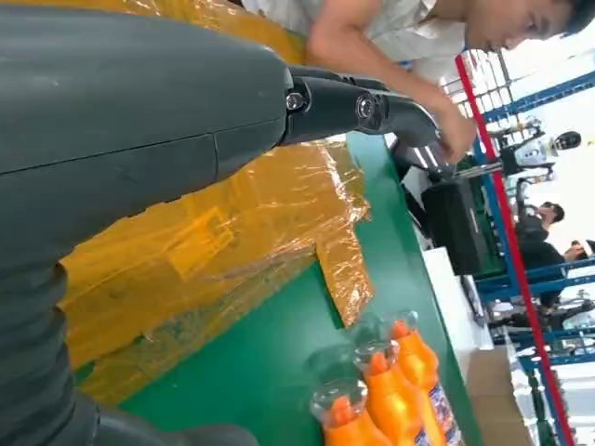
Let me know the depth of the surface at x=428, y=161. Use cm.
About 80 centimeters.
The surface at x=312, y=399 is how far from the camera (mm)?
Its depth is about 396 millimeters.
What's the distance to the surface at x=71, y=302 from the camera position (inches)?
Depth: 10 inches.
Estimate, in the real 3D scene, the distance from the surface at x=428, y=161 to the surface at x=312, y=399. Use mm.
I'd say 563 millimeters.
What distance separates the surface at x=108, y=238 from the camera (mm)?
The surface at x=108, y=238 sits about 285 millimeters away.
